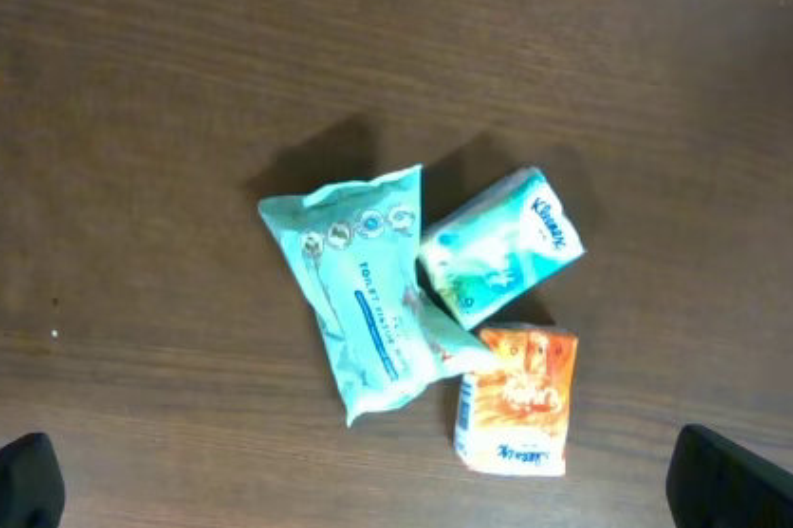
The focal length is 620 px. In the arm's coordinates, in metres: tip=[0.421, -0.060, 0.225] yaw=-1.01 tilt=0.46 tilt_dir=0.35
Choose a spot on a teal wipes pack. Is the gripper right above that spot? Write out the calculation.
Teal wipes pack: pixel (344, 228)
Spot straight below the gripper: (323, 313)
Offset right in the picture ≈ 0.009 m
Offset up in the picture ≈ 0.040 m
Picture right, in the arm's axes = (cos(yaw), sin(yaw)) = (cos(-1.01), sin(-1.01)) = (0.532, -0.847)
Picture up, in the arm's axes = (-sin(yaw), cos(yaw)) = (0.847, 0.532)
Move = offset right * picture right + offset up * picture up = 0.009 * (0.532, -0.847) + 0.040 * (0.847, 0.532) = (0.039, 0.014) m
Target = tip + move = (0.421, -0.060) + (0.039, 0.014) = (0.460, -0.046) m
Distance to move = sqrt(0.039^2 + 0.014^2) = 0.041 m
Lined up (within 0.02 m)? 0.041 >= 0.02, so no
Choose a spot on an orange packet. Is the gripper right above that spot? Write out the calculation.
Orange packet: pixel (513, 416)
Spot straight below the gripper: (323, 313)
Offset right in the picture ≈ 0.096 m
Offset up in the picture ≈ -0.053 m
Picture right, in the arm's axes = (cos(yaw), sin(yaw)) = (cos(-1.01), sin(-1.01)) = (0.532, -0.847)
Picture up, in the arm's axes = (-sin(yaw), cos(yaw)) = (0.847, 0.532)
Move = offset right * picture right + offset up * picture up = 0.096 * (0.532, -0.847) + (-0.053) * (0.847, 0.532) = (0.006, -0.110) m
Target = tip + move = (0.421, -0.060) + (0.006, -0.110) = (0.427, -0.170) m
Distance to move = sqrt(0.006^2 + (-0.110)^2) = 0.110 m
Lined up (within 0.02 m)? 0.110 >= 0.02, so no
